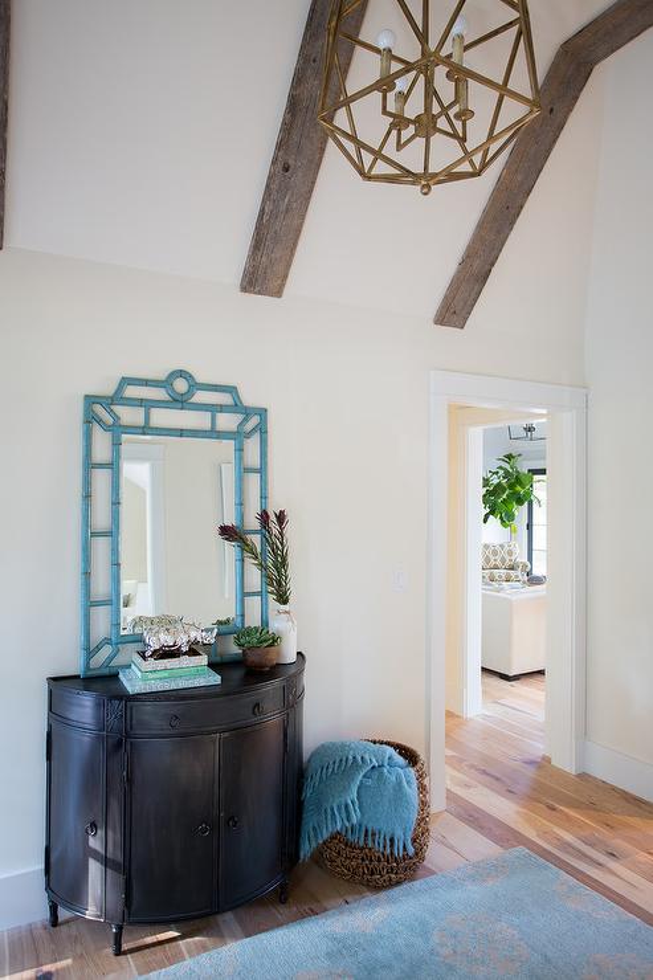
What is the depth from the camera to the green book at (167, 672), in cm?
243.8
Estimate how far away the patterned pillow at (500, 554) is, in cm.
640.6
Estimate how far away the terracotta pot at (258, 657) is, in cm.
266.8
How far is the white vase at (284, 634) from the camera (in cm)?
277.5
